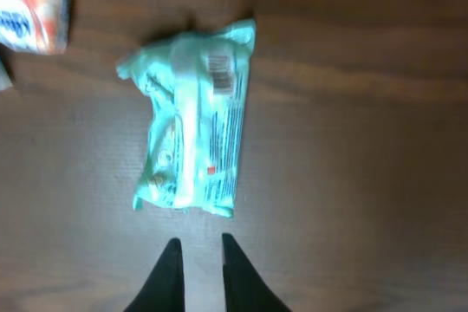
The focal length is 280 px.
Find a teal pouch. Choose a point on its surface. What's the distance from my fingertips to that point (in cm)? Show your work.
Where the fingertips would meet: at (192, 258), depth: about 9.5 cm
Teal pouch: at (187, 70), depth: about 15.0 cm
Ahead = object depth - fingertip depth = 15.0 - 9.5 = 5.5 cm
Right of the fingertips: about -0.3 cm
Down from the fingertips: about -8.0 cm
Distance = sqrt(ahead^2 + right^2 + down^2) = sqrt(5.5^2 + (-0.3)^2 + (-8.0)^2) = 9.7 cm
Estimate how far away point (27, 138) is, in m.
0.207
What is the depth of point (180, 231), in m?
0.235
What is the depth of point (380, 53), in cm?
17.0
